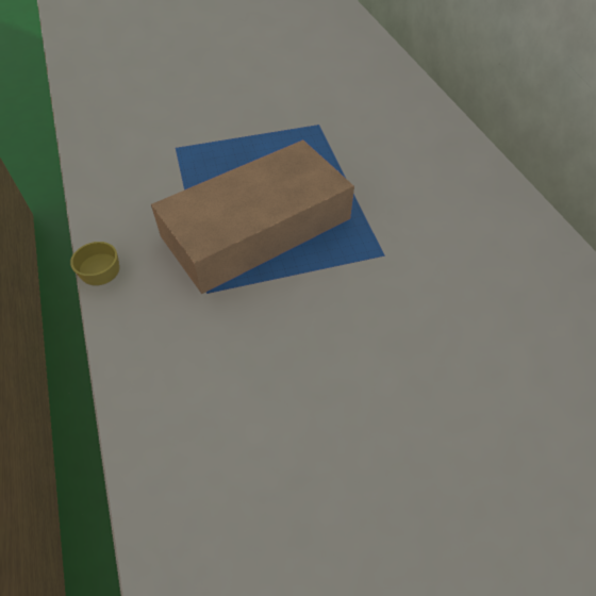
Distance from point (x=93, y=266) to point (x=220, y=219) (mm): 165
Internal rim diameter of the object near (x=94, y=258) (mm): 48
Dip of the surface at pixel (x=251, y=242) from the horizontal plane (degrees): 89
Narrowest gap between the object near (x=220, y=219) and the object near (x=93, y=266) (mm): 57
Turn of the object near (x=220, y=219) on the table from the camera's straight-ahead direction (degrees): 55
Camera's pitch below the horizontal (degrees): 54
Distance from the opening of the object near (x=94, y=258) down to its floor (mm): 17
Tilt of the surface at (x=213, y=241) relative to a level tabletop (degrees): 0
